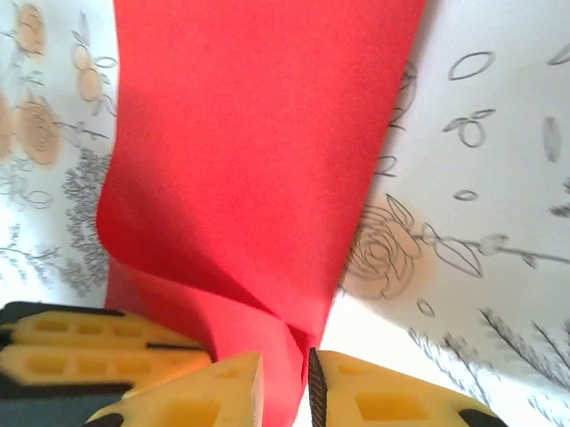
**Question:** The spot at (163,398) to the tabletop at (500,230), how far (cm)? Answer in JSON.
**Answer:** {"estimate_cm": 8}

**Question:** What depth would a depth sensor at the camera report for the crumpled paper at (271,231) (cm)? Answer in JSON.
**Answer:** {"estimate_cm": null}

